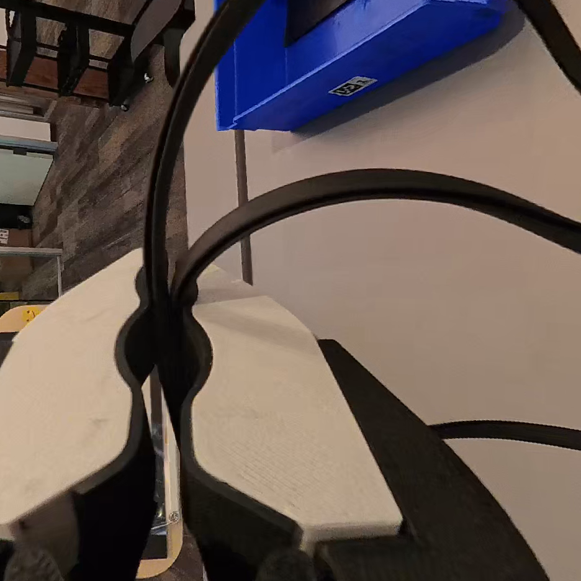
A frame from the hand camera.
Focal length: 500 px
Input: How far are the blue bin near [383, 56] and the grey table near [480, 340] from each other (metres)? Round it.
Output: 0.26 metres
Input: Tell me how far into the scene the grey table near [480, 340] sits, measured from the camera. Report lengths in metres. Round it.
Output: 0.47 metres
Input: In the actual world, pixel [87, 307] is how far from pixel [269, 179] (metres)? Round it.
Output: 0.61 metres
